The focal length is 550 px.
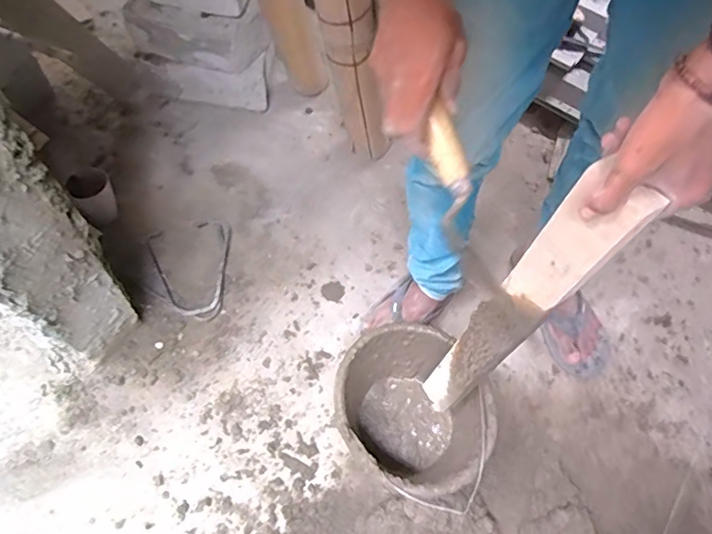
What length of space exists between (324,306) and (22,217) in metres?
0.529

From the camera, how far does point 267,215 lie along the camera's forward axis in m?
1.091

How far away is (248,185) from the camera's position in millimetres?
1114

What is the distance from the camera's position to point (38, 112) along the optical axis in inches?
44.84

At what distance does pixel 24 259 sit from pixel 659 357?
1.024 meters

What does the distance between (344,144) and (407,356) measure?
1.661 ft

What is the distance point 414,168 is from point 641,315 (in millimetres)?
599

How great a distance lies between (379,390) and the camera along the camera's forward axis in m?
0.916

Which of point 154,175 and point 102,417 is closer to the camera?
point 102,417

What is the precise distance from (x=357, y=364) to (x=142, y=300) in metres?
0.403

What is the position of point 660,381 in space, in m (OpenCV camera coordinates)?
(0.546, 0.205, 0.978)

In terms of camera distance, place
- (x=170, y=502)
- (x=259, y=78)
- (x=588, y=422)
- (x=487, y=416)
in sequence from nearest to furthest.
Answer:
(x=487, y=416) → (x=170, y=502) → (x=588, y=422) → (x=259, y=78)

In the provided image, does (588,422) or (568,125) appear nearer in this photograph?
(588,422)

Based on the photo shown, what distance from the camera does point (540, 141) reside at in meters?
1.202

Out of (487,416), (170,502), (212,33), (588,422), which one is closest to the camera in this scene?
(487,416)

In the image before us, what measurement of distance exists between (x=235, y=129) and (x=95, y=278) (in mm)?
518

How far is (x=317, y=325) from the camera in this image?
0.994 meters

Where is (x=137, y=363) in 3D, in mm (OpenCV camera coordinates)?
(-372, 164, 930)

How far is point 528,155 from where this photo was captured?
1205 millimetres

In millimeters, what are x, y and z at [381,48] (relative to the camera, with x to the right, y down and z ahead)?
(23, -196, 490)

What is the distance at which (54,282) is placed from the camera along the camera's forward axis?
0.708 m

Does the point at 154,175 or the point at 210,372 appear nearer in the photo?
the point at 210,372

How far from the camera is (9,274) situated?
2.081ft
